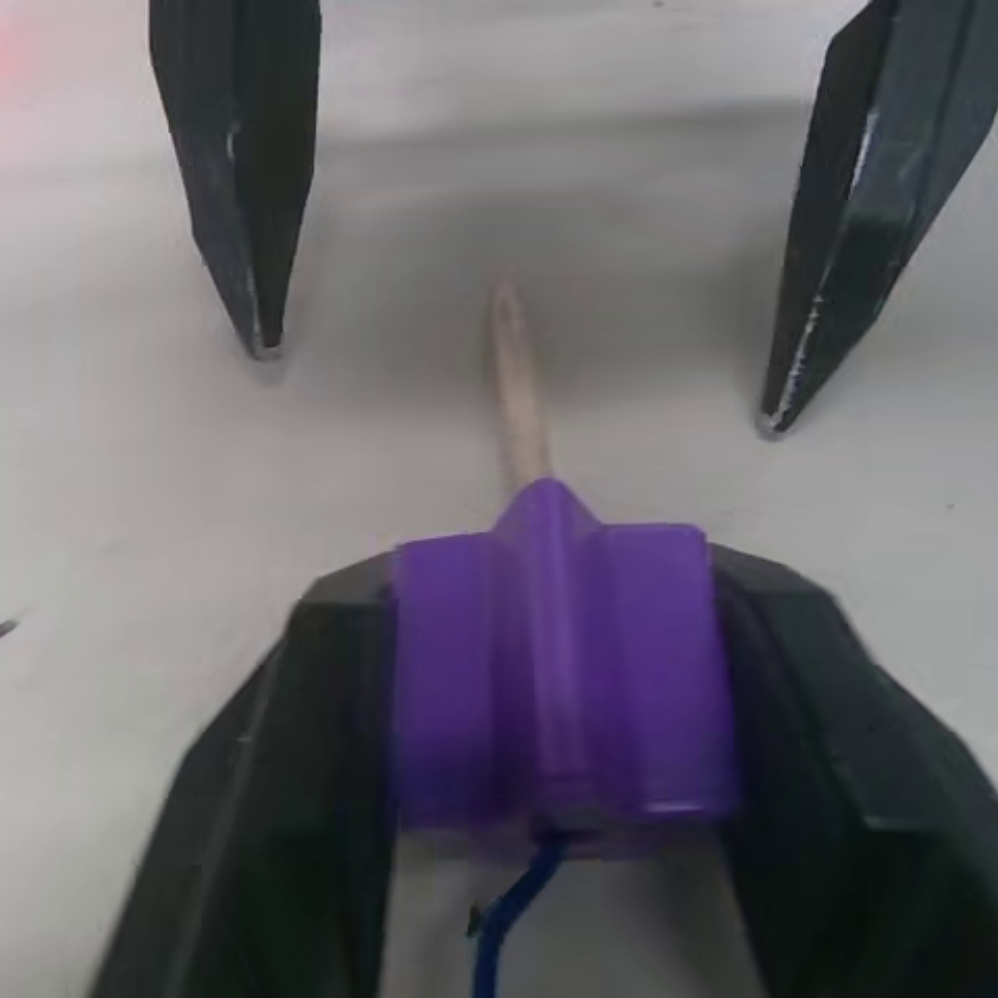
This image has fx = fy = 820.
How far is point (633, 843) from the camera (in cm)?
7.5
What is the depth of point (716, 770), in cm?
6.7
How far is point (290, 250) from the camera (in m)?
0.12
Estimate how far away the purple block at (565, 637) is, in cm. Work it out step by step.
True size ≈ 3.0 cm
Endpoints: (565, 487), (565, 828)
Apparent size = 828 - 487 = 341 px
Distance = focal length * true size / apparent size = 820 * 3.0 / 341 = 7.2 cm
